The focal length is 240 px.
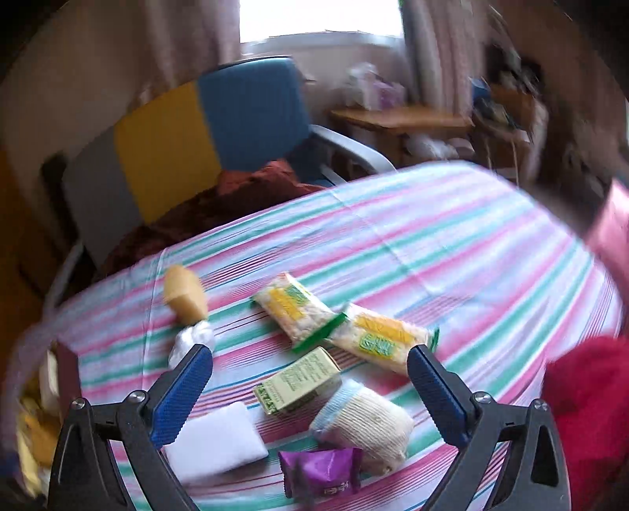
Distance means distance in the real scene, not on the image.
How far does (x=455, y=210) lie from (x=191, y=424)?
48.0 cm

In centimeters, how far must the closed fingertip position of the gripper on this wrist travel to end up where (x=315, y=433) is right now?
8.8

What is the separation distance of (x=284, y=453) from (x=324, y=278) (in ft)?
0.690

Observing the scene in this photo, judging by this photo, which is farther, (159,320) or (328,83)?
(328,83)

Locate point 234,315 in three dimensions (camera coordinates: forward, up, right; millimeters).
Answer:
(288, -51, -92)

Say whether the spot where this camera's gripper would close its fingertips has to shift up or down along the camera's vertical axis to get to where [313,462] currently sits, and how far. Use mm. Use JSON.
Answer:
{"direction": "down", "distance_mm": 95}

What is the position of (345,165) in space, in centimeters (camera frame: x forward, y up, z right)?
(123.1, 60.5, 20.2)

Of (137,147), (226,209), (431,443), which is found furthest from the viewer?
(137,147)

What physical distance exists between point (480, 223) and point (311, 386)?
0.364 meters

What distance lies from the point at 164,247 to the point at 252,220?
348 millimetres

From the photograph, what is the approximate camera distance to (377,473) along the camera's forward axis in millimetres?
126

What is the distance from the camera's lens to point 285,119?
776 millimetres

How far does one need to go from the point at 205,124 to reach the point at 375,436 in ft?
3.173

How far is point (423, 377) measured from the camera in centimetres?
9.2

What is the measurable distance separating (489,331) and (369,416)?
0.169 meters

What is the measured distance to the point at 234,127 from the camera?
0.738 metres

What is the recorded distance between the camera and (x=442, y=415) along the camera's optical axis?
0.069 m

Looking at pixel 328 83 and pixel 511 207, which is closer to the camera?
pixel 511 207

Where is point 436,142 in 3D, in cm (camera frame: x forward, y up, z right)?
(81.1, 56.2, 54.4)

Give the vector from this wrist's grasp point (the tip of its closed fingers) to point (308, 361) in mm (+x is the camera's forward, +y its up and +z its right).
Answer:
(71, -39, -1)

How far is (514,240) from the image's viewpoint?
11.22 inches

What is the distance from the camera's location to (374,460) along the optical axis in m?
0.128

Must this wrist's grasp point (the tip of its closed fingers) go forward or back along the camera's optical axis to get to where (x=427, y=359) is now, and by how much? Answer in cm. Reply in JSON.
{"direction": "back", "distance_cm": 3.7}

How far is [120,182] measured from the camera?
69.4 cm

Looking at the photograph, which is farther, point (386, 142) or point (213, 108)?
point (386, 142)

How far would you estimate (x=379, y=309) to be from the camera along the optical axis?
0.260 meters

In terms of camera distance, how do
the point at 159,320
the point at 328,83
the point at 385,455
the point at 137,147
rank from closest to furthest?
the point at 385,455
the point at 159,320
the point at 137,147
the point at 328,83
